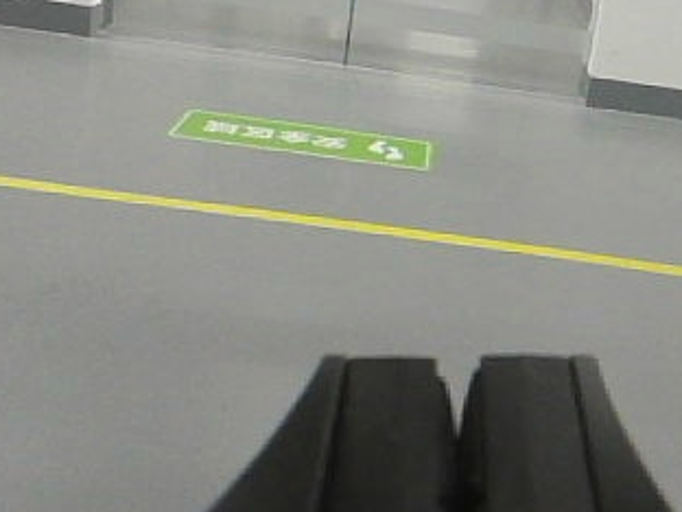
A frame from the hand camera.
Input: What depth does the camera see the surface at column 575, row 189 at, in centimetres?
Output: 305.6 centimetres
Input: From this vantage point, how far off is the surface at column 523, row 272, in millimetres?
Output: 2502 millimetres
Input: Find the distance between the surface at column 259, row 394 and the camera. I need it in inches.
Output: 75.8 inches
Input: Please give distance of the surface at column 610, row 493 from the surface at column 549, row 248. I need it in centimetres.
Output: 258.6 centimetres
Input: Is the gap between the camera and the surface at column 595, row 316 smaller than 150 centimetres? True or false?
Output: false
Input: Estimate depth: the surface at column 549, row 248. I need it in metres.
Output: 2.640 metres
